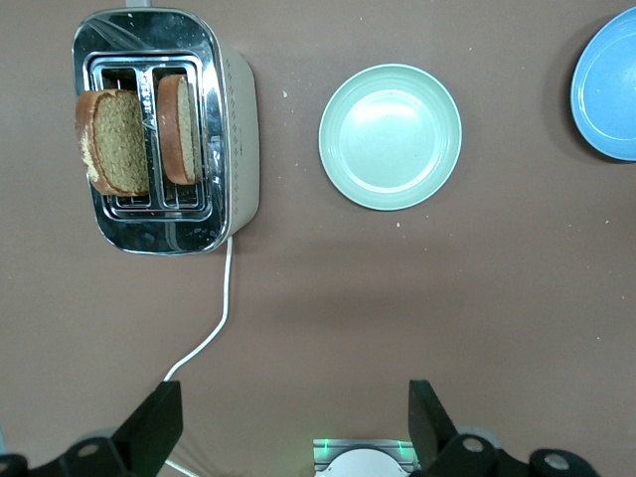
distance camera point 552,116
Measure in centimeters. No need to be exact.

Approximately 54 centimeters.

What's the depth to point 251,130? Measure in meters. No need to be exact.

Close to 0.51 meters.

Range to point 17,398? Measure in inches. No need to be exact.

Roughly 27 inches.

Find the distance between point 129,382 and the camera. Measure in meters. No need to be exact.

0.67 meters.

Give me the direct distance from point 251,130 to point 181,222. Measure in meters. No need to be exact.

About 0.17 meters apart.

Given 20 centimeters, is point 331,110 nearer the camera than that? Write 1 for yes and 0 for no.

0

